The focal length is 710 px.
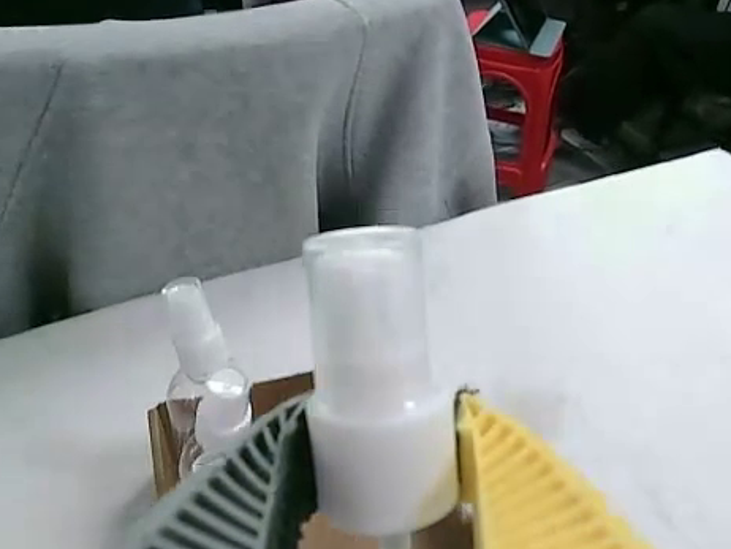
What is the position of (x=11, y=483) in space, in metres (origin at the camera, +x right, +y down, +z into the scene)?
(-0.195, 0.115, 0.409)

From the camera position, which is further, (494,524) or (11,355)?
(11,355)

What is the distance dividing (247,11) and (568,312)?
0.306m

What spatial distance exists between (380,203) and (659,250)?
0.775 feet

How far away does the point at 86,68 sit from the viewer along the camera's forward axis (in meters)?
0.403

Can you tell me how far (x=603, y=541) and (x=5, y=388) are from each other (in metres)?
0.447

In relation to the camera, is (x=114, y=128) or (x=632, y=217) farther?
(x=632, y=217)

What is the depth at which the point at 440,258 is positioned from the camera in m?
0.564

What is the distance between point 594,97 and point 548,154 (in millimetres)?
200

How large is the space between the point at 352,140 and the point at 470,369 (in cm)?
19.5

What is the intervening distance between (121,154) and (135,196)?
3.2 cm

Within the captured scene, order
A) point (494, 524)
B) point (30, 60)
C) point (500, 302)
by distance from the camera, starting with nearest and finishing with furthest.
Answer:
point (494, 524), point (30, 60), point (500, 302)

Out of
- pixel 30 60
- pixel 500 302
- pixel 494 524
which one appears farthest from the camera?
pixel 500 302

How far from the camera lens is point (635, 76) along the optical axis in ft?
5.440

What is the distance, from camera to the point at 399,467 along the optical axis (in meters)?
0.112

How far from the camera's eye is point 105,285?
0.496m

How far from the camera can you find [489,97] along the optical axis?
1608 millimetres

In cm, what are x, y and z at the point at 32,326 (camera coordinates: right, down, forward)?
(-22.8, 3.6, 50.7)

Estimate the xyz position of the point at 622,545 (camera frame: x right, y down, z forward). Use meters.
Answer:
(0.031, 0.033, 0.086)

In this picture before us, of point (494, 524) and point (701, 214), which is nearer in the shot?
point (494, 524)

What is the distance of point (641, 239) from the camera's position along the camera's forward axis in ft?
1.961

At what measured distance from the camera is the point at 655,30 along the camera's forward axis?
157.8cm

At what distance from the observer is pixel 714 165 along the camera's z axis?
69.7 cm
